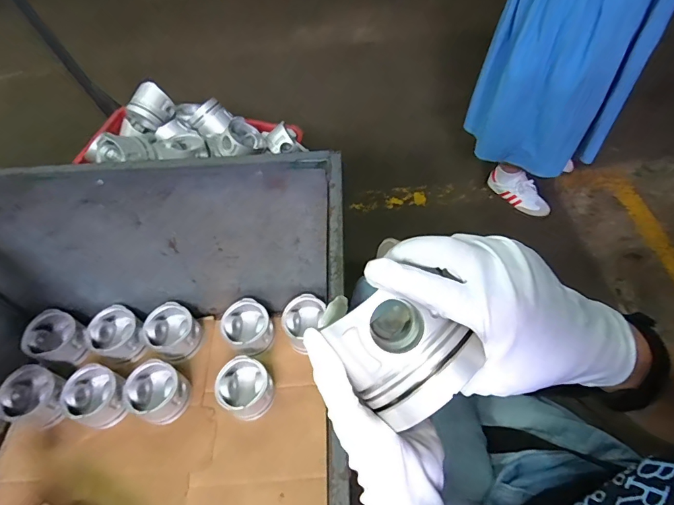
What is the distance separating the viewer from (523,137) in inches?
42.61

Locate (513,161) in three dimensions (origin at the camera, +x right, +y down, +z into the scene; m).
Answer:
(0.509, -0.260, 1.155)

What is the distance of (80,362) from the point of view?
3.125 ft

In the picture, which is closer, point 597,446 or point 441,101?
point 597,446

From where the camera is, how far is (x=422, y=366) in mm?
271

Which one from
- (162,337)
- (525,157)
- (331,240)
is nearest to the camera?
(331,240)

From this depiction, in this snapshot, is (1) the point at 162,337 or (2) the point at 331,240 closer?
(2) the point at 331,240

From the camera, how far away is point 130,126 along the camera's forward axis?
114.8 centimetres

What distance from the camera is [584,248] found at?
4.010 feet

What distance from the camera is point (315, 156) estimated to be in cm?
61.9

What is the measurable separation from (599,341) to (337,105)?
7.279ft

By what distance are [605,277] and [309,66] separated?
1.75 m

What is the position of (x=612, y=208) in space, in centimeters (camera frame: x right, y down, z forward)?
(90.3, -14.4, 129.6)

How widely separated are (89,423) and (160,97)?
2.596 ft

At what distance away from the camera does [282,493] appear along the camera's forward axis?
0.78 meters

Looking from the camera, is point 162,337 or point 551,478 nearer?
point 551,478

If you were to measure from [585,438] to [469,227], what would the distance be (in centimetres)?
93.1

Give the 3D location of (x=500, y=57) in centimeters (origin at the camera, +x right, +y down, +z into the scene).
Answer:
(39.6, -47.4, 97.9)

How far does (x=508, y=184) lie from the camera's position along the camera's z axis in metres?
1.31

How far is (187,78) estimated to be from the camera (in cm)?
232.9

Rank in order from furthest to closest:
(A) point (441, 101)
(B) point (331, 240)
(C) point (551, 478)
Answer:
(A) point (441, 101) → (B) point (331, 240) → (C) point (551, 478)

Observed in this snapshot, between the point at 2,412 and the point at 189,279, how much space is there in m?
0.41

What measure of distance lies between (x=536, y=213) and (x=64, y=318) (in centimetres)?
130.4
